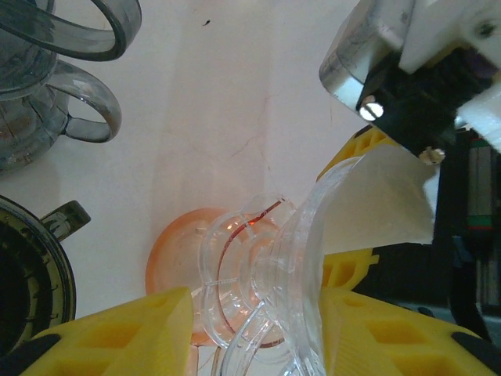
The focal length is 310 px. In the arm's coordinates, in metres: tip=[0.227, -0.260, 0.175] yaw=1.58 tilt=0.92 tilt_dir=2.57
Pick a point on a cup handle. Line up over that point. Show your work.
Cup handle: pixel (68, 218)
Where the gripper would land: (126, 288)
Gap right in the image ≈ -0.047 m
Gap up in the image ≈ 0.034 m
Image right, in the arm's axes = (cos(yaw), sin(yaw)) = (cos(1.58), sin(1.58)) = (-0.009, 1.000)
Image up, in the arm's axes = (-sin(yaw), cos(yaw)) = (-1.000, -0.009)
Move = gap right · image right + gap up · image up = -0.047 · (-0.009, 1.000) + 0.034 · (-1.000, -0.009) = (-0.034, -0.047) m
Goal = tip + move = (0.227, -0.260) + (-0.034, -0.047) = (0.193, -0.307) m
Length of the move = √((-0.034)² + (-0.047)²) = 0.058 m
Already lined up (within 0.02 m)? 0.058 ≥ 0.02, so no
